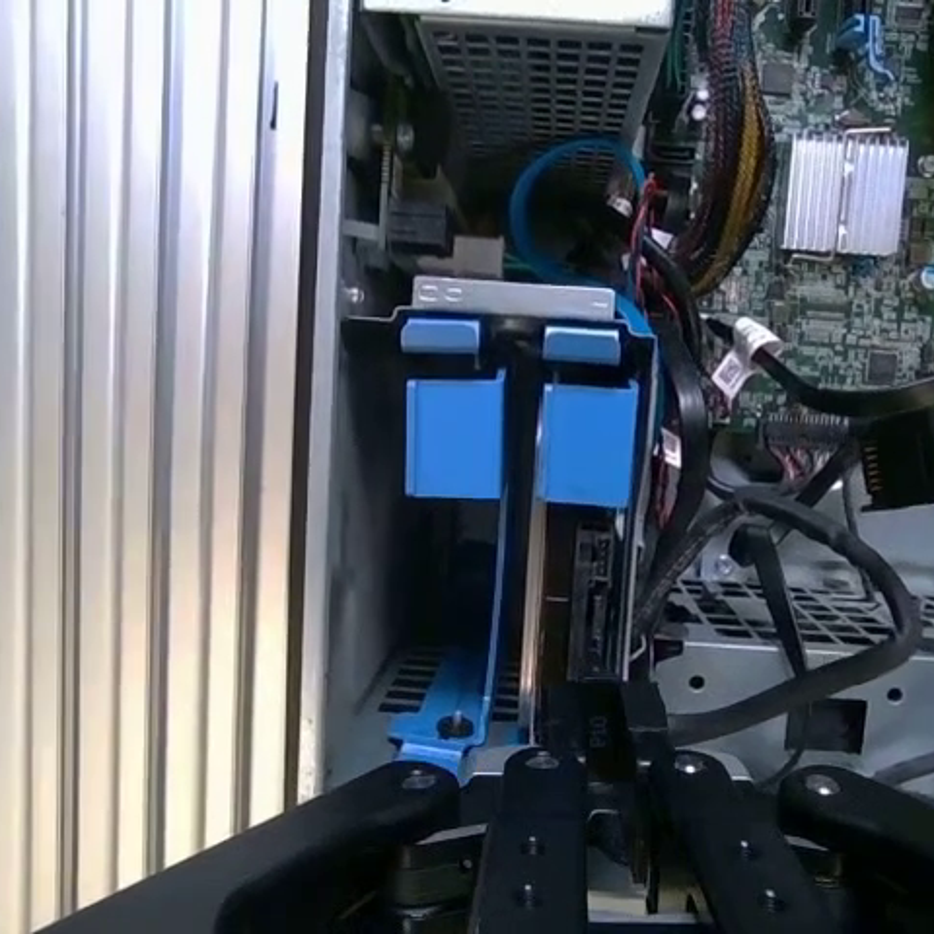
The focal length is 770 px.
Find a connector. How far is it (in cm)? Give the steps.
Pixel: (909, 452)
Edges: (905, 413), (918, 504)
Size in pixels = sqrt((918 - 905)**2 + (504 - 413)**2) = 92 px
Physical size ~ 1.3 cm
Depth = focal length * physical size / size in pixels = 770 * 1.3 / 92 = 10.9 cm
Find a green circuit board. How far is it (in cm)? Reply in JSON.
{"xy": [861, 322], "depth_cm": 29.8}
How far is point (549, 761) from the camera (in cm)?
11.7
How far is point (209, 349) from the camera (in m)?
0.32
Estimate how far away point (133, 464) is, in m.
0.33
